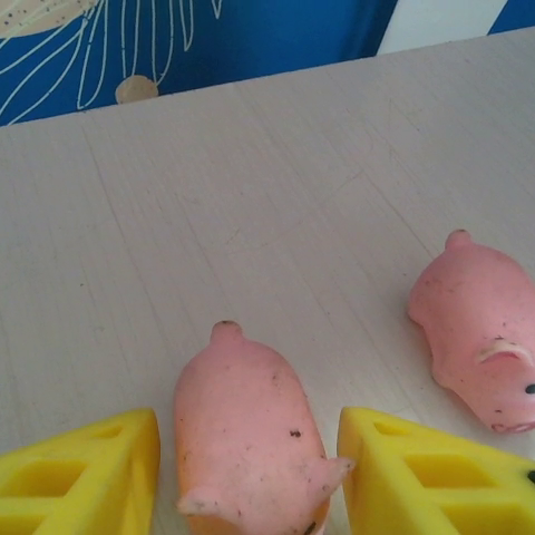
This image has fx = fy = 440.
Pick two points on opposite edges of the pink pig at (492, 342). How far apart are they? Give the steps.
Real span ≈ 3.3 cm
Edges: (457, 393), (533, 284)
Span in the image = √((533 - 457)² + (393 - 284)²) = 133 px
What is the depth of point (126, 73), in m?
0.35
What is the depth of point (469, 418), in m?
0.11
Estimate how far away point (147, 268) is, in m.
0.13
